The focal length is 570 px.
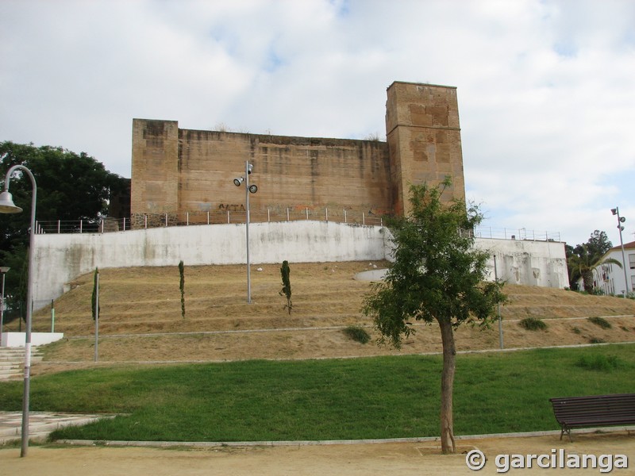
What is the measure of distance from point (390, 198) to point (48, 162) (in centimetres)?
2270

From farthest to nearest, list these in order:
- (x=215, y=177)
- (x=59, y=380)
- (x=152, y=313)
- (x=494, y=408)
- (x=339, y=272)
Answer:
(x=215, y=177), (x=339, y=272), (x=152, y=313), (x=59, y=380), (x=494, y=408)

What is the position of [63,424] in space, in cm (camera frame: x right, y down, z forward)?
(-453, 334, 1027)

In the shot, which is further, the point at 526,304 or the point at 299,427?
the point at 526,304

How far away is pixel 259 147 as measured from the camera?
1495 inches

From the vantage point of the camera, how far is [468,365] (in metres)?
14.4

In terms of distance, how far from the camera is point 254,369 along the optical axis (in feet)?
46.8

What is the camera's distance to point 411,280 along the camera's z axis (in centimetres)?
982

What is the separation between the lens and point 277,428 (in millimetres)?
10375

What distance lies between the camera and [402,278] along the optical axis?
1002 centimetres

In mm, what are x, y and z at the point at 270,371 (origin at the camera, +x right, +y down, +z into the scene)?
(-1145, 3244, 13938)

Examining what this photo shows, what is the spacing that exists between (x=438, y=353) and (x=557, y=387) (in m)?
4.33

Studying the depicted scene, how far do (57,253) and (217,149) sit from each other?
41.4 feet

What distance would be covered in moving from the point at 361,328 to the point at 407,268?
9.32 meters

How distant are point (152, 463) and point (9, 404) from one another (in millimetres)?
6612

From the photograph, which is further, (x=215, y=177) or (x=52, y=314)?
(x=215, y=177)

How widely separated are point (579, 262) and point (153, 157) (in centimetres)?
2845

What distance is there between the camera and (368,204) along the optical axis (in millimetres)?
39906

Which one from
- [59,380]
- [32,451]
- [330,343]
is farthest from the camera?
[330,343]

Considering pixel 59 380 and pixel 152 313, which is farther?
pixel 152 313

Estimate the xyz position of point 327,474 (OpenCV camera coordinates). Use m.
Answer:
(0.13, 3.01, 7.31)

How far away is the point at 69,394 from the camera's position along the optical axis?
12.6 meters

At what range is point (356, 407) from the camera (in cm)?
1138
